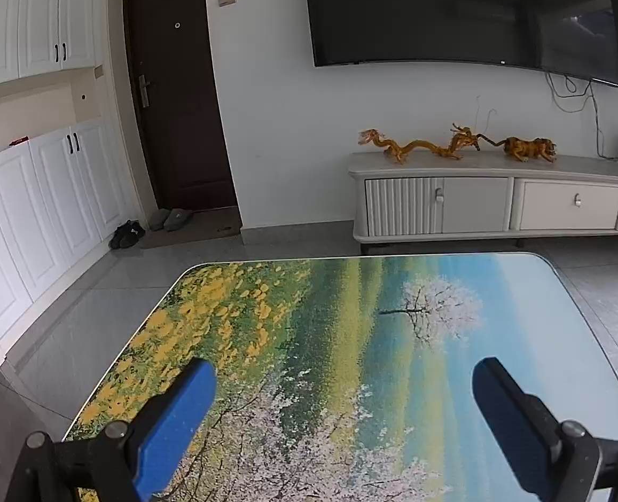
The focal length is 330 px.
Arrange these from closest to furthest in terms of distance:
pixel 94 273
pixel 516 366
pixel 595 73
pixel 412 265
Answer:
pixel 516 366 → pixel 412 265 → pixel 595 73 → pixel 94 273

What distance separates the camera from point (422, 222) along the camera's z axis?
3.952 ft

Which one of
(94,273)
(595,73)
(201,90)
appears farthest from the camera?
(201,90)

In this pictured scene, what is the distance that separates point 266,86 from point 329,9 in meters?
0.445

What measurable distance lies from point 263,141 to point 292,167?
190 mm

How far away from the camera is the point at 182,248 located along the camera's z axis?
1.871 metres

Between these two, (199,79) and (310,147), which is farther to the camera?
(199,79)

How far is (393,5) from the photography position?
3.331 ft

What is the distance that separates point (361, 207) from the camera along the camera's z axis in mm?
1220

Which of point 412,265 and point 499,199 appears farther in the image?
point 499,199

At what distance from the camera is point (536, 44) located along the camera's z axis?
0.951m

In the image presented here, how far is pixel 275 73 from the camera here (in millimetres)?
1300

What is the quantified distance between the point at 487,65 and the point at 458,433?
1457 millimetres

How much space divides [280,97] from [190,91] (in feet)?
3.414

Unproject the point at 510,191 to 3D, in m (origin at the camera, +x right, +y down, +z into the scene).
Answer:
(0.770, -0.239, 1.079)

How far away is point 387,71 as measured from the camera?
47.20 inches

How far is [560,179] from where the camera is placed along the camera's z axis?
1005 mm

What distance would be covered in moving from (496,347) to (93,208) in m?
2.380

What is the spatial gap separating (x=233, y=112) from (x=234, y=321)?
128.9cm

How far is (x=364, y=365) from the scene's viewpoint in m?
0.306

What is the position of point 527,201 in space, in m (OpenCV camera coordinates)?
(0.861, -0.209, 1.083)

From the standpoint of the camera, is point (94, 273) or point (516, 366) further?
point (94, 273)

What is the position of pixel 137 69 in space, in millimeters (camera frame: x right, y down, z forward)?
(-1336, -1377, 1965)
